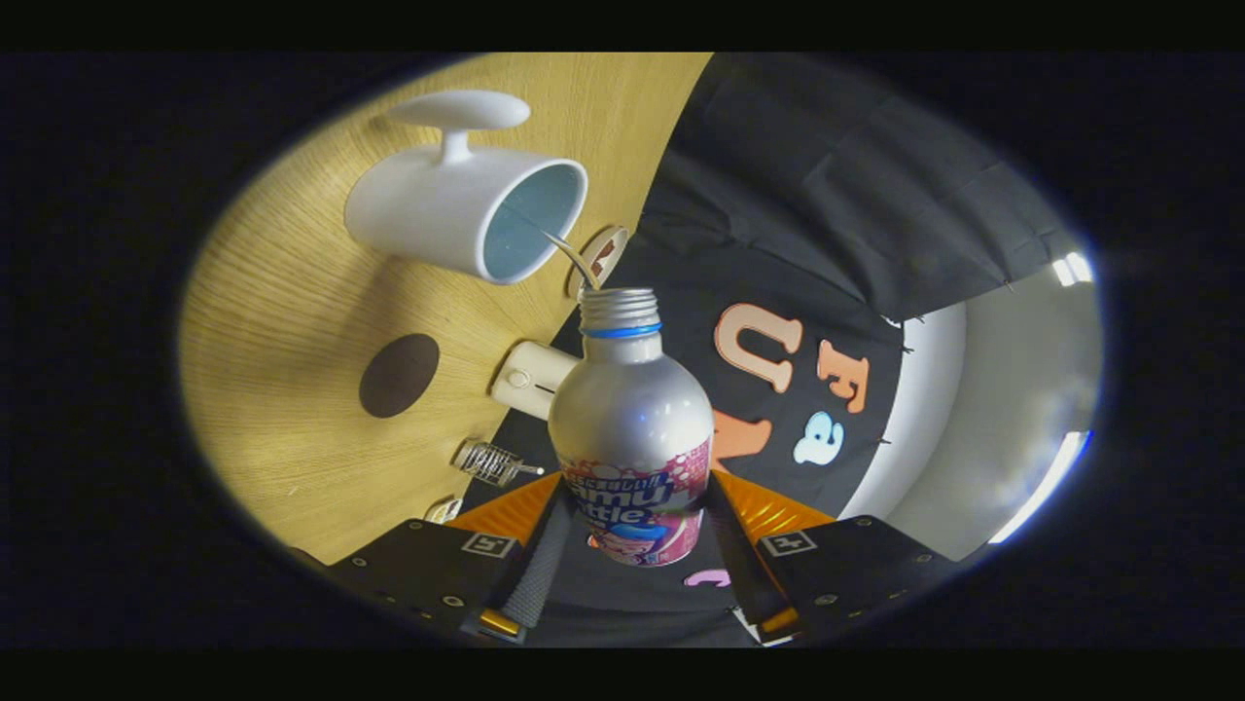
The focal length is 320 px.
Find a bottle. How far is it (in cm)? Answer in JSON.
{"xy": [628, 412], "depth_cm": 10.2}
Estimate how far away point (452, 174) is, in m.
0.081
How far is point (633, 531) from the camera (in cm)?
11.8
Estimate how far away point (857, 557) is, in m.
0.055
